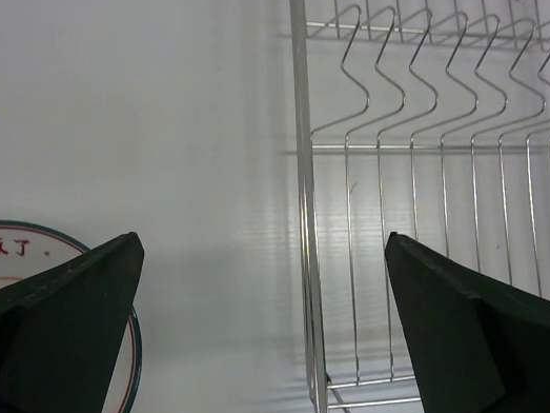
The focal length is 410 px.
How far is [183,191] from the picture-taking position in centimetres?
33.8

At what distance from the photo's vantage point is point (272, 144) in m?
0.355

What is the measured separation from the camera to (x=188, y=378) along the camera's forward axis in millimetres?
328

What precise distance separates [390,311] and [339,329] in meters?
0.048

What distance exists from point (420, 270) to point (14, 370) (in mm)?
97

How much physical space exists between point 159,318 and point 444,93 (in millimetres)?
328

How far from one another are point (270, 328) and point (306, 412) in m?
0.075

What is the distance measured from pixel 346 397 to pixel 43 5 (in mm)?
409

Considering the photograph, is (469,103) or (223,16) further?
(469,103)

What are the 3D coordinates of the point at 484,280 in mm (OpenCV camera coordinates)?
(49, 17, 97)

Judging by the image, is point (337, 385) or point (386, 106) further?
point (386, 106)

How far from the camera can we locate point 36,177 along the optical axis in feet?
1.045

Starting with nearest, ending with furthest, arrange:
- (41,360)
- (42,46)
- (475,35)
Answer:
(41,360) → (42,46) → (475,35)

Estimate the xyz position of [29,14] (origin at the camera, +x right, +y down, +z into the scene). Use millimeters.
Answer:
(-198, -155, 327)

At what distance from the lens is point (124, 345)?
1.027 feet

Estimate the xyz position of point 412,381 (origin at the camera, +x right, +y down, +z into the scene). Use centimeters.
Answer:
(12.1, 15.3, 36.2)

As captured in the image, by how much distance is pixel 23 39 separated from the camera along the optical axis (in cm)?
32.4

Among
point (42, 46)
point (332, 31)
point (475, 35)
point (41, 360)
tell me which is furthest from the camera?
point (475, 35)

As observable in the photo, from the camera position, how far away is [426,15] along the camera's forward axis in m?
0.395

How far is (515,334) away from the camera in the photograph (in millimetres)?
69

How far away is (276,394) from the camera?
34.0 centimetres

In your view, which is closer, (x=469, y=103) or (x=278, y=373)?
(x=278, y=373)

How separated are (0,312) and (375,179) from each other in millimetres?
328
